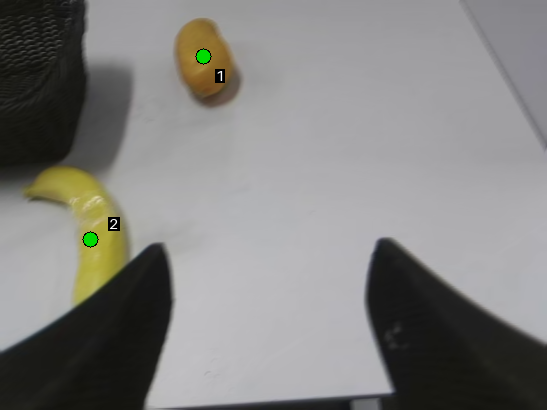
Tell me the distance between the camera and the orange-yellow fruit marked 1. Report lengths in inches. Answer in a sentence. That's 17.3 in.
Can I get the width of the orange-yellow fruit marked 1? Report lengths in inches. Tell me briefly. About 2.3 in, judging by the image.
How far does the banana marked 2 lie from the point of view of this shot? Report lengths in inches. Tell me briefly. Looks like 13.4 in.
